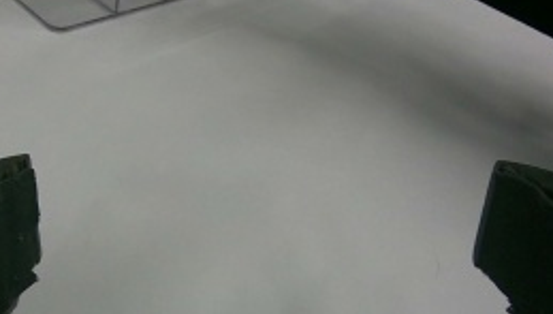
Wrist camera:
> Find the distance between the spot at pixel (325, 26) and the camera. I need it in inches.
13.8
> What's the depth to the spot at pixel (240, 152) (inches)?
8.9
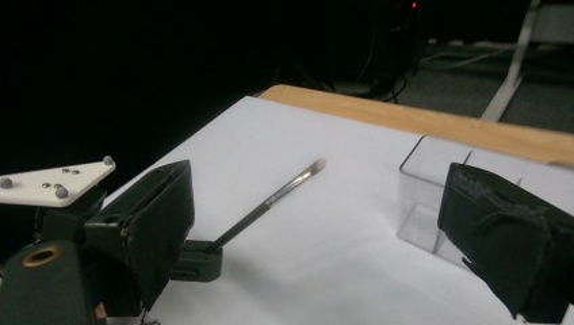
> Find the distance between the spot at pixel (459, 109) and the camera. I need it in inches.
57.1
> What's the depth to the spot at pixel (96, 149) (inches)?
36.6
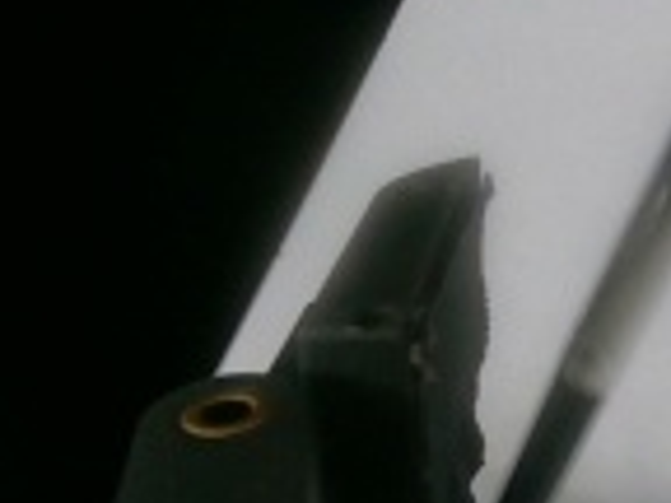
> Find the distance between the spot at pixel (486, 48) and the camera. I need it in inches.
17.9
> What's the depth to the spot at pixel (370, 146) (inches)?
19.5
